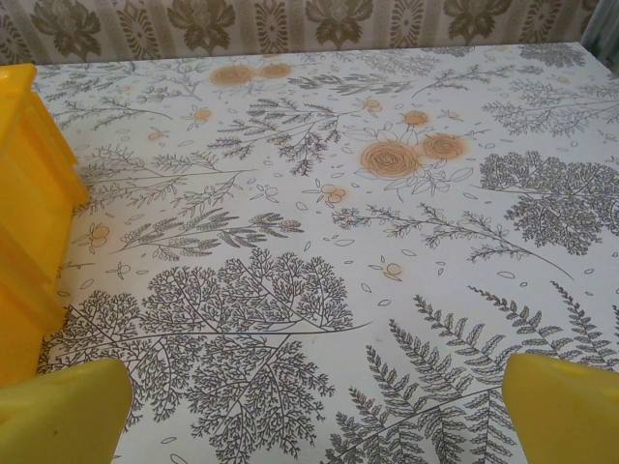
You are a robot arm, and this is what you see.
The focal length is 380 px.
Tell me the distance between the camera and point 141,14. I need it in mm. about 384 millimeters
From the viewpoint of this shot, is point 204,241 under 550 millimeters away? Write 1 for yes and 0 for no. 1
Which has more distance from the camera: point 244,364 or point 179,289? point 179,289
